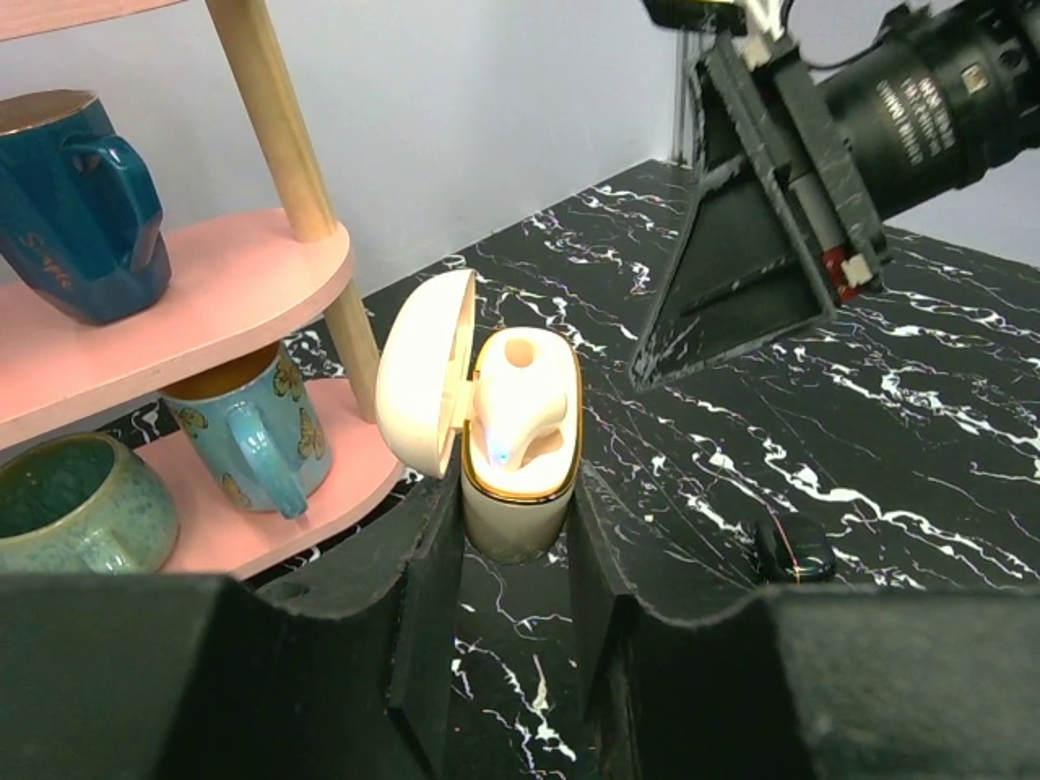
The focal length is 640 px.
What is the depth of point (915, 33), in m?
0.207
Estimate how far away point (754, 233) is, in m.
0.221
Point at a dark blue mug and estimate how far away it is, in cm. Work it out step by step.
Location: (82, 212)
Endpoints: (60, 89), (94, 324)
Apparent size = √((94 - 60)² + (324 - 89)²) = 237 px
Physical size ≈ 12.5 cm
Distance = focal length · physical size / apparent size = 640 · 12.5 / 237 = 33.8 cm
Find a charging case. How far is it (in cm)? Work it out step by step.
Location: (514, 511)
Endpoints: (402, 307), (570, 500)
Apparent size = √((570 - 402)² + (500 - 307)²) = 256 px
Physical size ≈ 4.9 cm
Distance = focal length · physical size / apparent size = 640 · 4.9 / 256 = 12.2 cm
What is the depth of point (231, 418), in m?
0.391
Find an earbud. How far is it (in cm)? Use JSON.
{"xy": [517, 405], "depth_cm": 11.7}
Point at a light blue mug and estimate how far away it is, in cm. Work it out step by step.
Location: (247, 415)
Endpoints: (205, 462), (316, 417)
Apparent size = √((316 - 205)² + (462 - 417)²) = 120 px
Physical size ≈ 7.9 cm
Distance = focal length · physical size / apparent size = 640 · 7.9 / 120 = 42.1 cm
